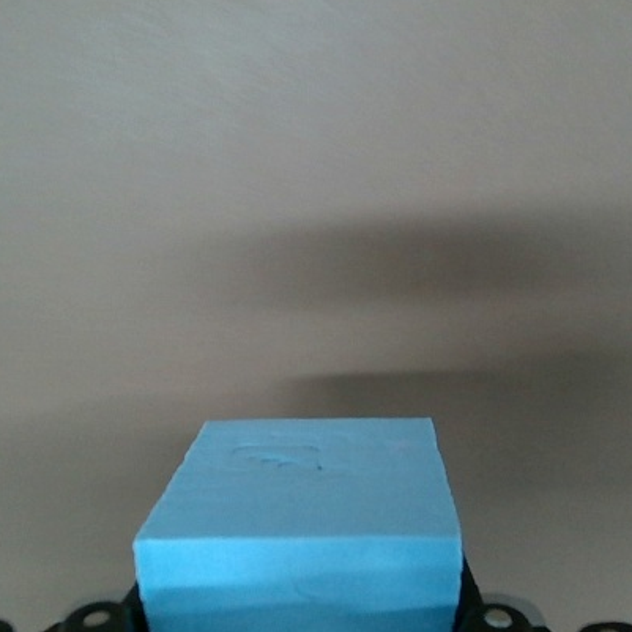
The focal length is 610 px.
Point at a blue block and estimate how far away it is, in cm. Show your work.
Pixel: (297, 549)
Opposite edges: (136, 558), (460, 558)
Apparent span = 460 - 136 = 324 px
Actual span: about 6.2 cm
Depth = focal length * actual span / apparent span = 610 * 6.2 / 324 = 11.7 cm
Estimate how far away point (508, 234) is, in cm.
21.8
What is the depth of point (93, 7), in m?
0.192
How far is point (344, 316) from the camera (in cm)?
22.6
